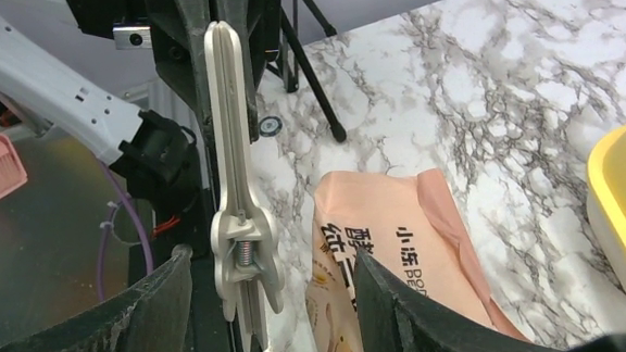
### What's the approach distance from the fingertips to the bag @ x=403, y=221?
about 5.2 inches

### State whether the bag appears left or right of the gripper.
right

